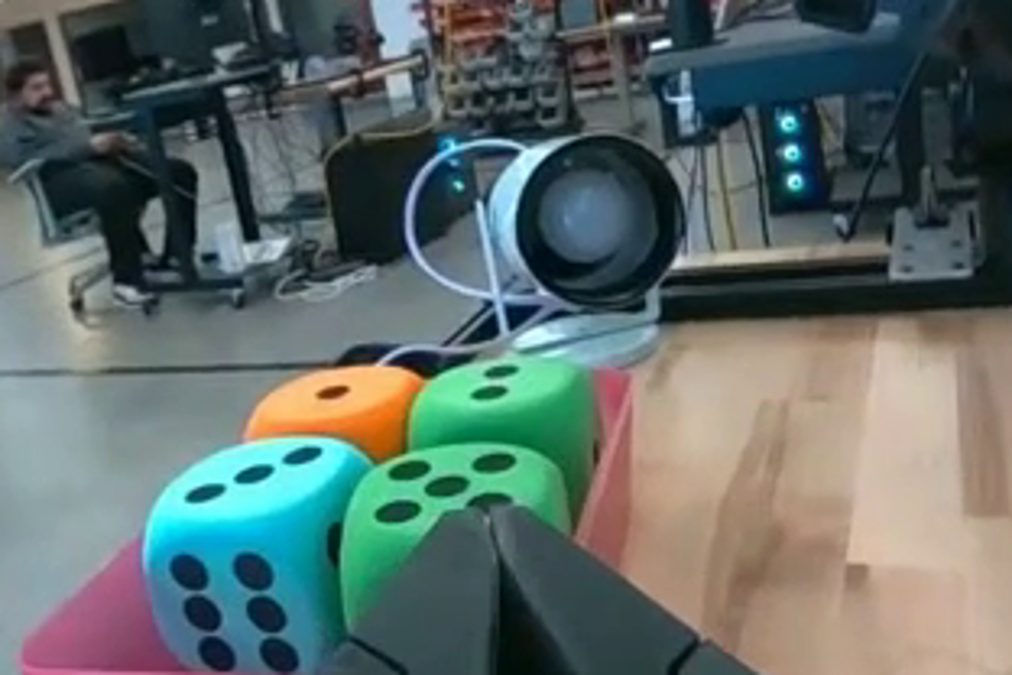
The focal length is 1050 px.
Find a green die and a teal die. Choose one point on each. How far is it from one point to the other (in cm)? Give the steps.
Green die: pixel (455, 478), depth ≈ 39.2 cm
Teal die: pixel (244, 520), depth ≈ 39.9 cm
Difference in the image plane ≈ 8.1 cm
Depth difference = 39.9 − 39.2 = 0.7 cm
Straight-line distance = √(difference in the image plane² + depth difference²) = √(8.1² + 0.7²) = 8.1 cm
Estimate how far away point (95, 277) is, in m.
5.33
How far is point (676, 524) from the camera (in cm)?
48.9
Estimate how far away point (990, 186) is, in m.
0.65
